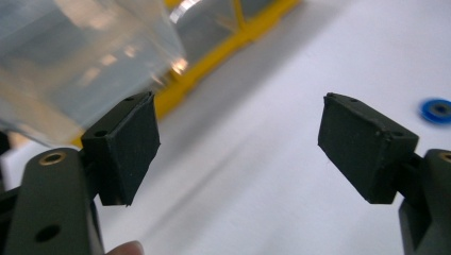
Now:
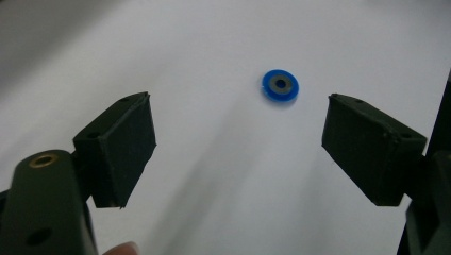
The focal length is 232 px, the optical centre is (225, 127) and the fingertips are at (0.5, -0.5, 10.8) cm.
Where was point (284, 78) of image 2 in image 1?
[445, 105]
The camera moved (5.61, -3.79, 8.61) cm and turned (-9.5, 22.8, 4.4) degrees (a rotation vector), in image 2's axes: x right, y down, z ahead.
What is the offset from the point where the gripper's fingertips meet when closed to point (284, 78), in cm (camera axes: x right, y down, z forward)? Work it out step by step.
In image 1: (445, 105)
Lens distortion: small
Without the rotation = (445, 105) rotated by (9.5, -22.8, -4.4) degrees = (313, 64)
Parallax in x = 313 - 284 = 29 px
Pixels from centre = 313 - 225 = 88 px
Depth = (focal length × move right - pixels from centre × move ahead) / parallax = (232 × 5.61 - 88 × 8.61) / 29 = (1301.52 - 757.68) / 29 = 543.84 / 29 = 18.8 cm
Right of the camera = (x - centre x) × depth / focal length = (284 - 225) × 18.8 / 232 = 4.8 cm
Down from the camera = (y - centre y) × depth / focal length = (78 - 127) × 18.8 / 232 = -4.0 cm
From the fingertips = (right, down, depth) - fingertips = (4.8, -4.0, 18.8) - (0.5, -0.5, 10.8) = (4.3, -3.5, 8.0) cm
Between the fingers? no
